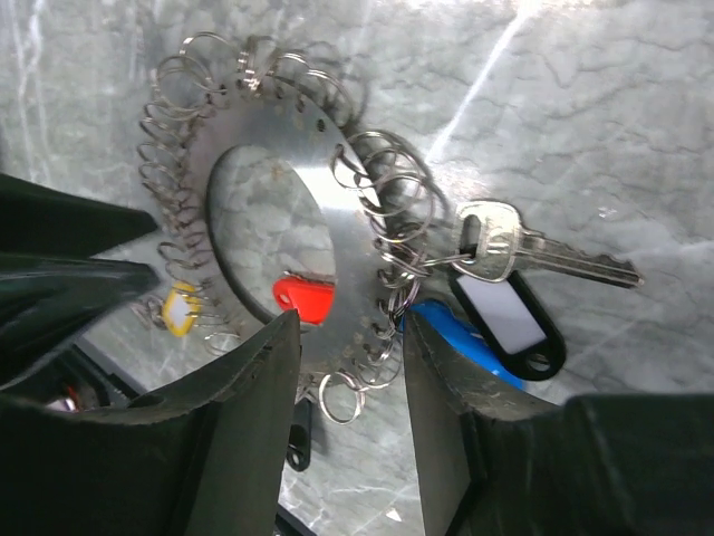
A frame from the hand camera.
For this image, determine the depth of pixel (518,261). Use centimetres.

13.3cm or so.

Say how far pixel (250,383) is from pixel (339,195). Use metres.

Just about 0.089m.

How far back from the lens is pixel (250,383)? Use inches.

3.5in, roughly.

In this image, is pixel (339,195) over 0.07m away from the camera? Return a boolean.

True

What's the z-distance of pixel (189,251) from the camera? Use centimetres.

Estimated at 24.0cm.

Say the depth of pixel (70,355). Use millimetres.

It's 448mm away.

